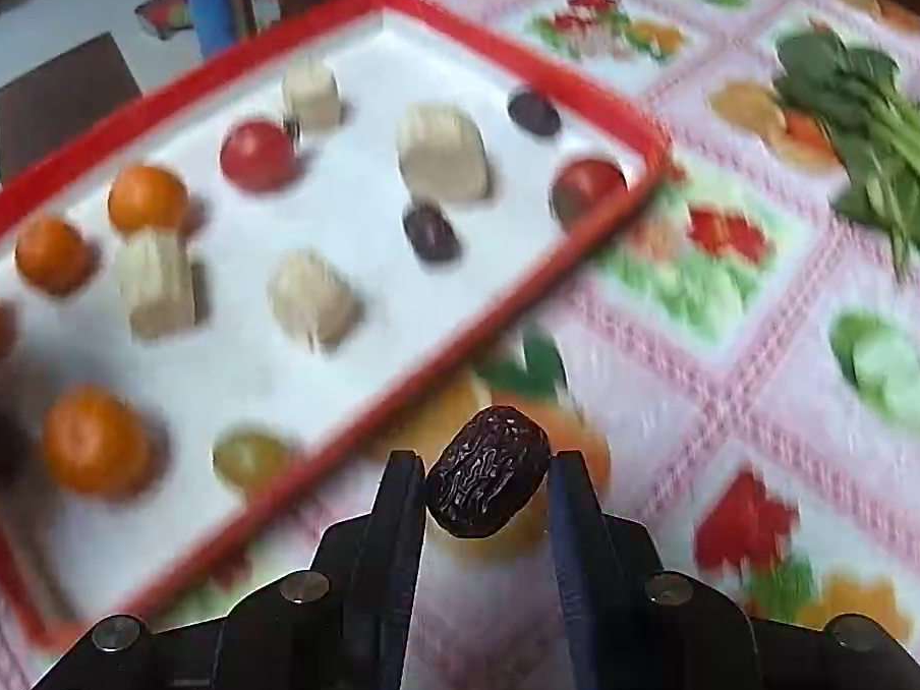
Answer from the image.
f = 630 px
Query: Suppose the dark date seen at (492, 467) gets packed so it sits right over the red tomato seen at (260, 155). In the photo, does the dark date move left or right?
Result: Left
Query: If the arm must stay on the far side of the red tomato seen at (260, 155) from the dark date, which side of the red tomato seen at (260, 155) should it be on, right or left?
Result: Left
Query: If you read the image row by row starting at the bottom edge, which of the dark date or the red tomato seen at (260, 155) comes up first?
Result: The dark date
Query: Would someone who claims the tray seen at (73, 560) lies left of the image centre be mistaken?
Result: No
